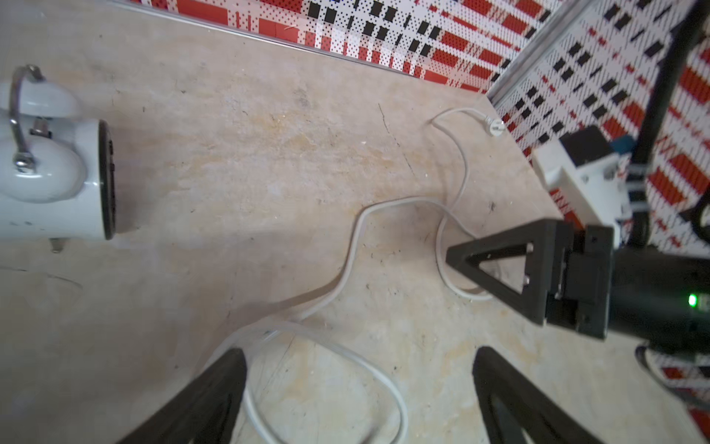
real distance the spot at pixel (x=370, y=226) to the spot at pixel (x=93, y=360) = 254 mm.
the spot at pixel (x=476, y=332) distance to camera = 298 mm.
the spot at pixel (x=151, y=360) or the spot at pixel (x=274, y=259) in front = The spot at pixel (x=151, y=360).
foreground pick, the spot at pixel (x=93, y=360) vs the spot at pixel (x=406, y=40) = The spot at pixel (x=93, y=360).
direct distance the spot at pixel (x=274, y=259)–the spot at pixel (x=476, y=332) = 246 mm.
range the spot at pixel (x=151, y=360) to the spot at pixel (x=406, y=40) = 616 mm.
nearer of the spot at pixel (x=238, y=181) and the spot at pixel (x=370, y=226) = The spot at pixel (x=238, y=181).
